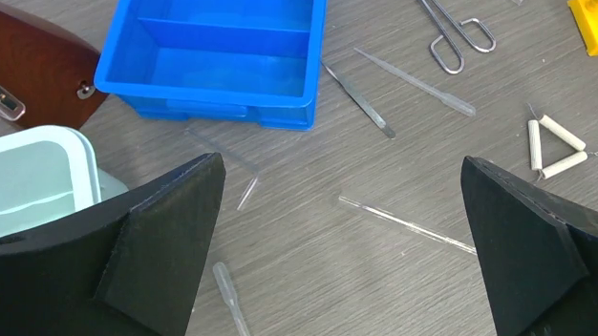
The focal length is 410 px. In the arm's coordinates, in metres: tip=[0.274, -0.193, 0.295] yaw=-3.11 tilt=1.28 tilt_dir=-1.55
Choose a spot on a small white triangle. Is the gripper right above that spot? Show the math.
Small white triangle: pixel (536, 146)
Going straight down, the gripper lands at: (334, 247)
Error right in the picture ~ 0.216 m
Error up in the picture ~ 0.102 m
Picture right, in the arm's axes = (cos(yaw), sin(yaw)) = (cos(-3.11), sin(-3.11)) = (-1.000, -0.032)
Picture up, in the arm's axes = (-sin(yaw), cos(yaw)) = (0.032, -1.000)
Move = error right * picture right + error up * picture up = 0.216 * (-1.000, -0.032) + 0.102 * (0.032, -1.000) = (-0.213, -0.109) m
Goal = tip + move = (0.274, -0.193) + (-0.213, -0.109) = (0.061, -0.302) m
Distance to move = sqrt((-0.213)**2 + (-0.109)**2) = 0.239 m
Lined up (within 0.02 m)? 0.239 >= 0.02, so no
